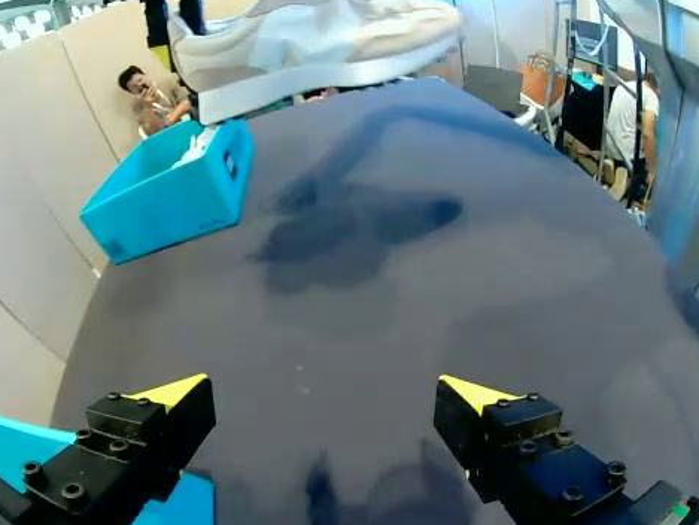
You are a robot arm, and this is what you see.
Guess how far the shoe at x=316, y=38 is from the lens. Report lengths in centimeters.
About 21.3 cm
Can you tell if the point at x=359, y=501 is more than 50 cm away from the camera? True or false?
False
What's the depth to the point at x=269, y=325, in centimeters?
About 35.4 cm
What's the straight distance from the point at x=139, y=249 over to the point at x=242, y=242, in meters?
About 0.233 m
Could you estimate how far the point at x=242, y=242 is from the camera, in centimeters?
About 48.1 cm
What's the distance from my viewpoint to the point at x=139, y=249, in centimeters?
About 50.9 cm
